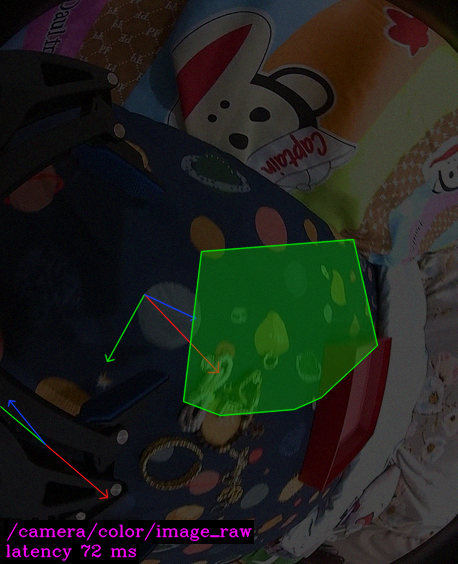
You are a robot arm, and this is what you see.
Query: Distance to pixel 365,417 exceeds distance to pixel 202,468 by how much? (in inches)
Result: 8.0
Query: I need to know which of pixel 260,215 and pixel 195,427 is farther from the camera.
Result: pixel 260,215
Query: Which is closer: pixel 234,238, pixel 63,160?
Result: pixel 63,160
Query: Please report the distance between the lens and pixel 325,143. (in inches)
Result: 7.0
